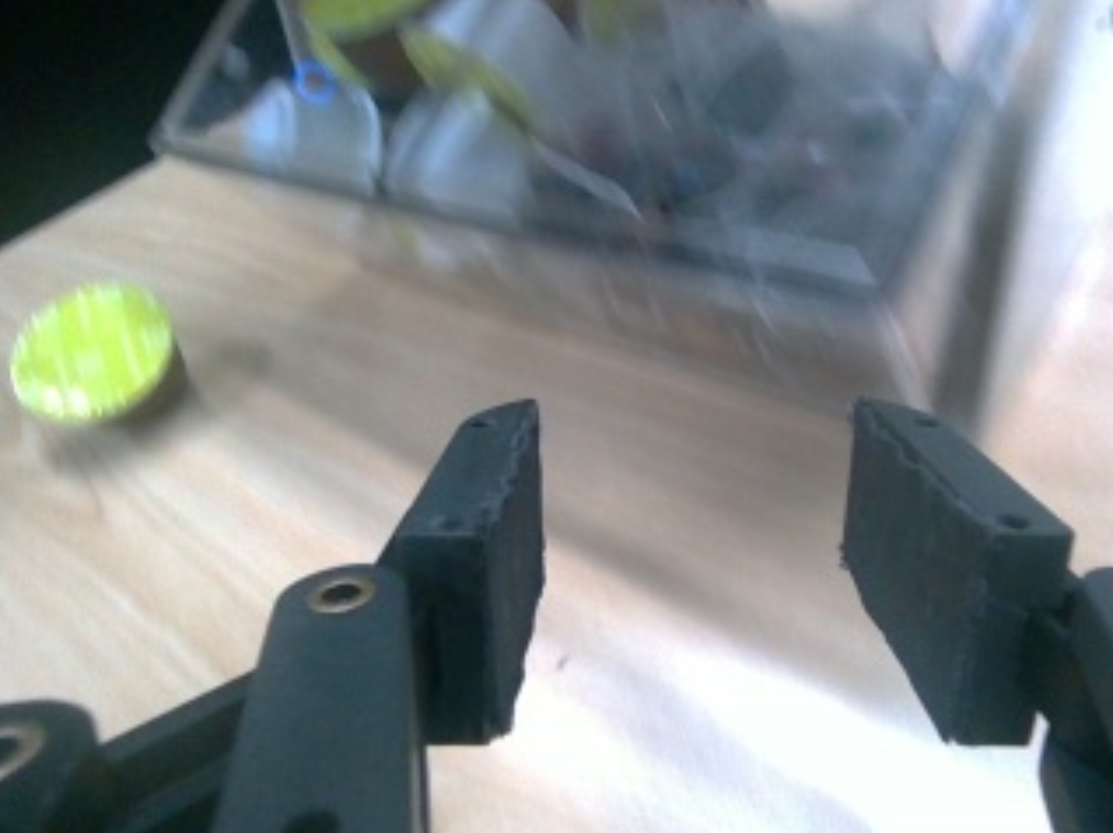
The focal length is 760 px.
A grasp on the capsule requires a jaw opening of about 5 centimeters.
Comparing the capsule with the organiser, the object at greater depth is the capsule.
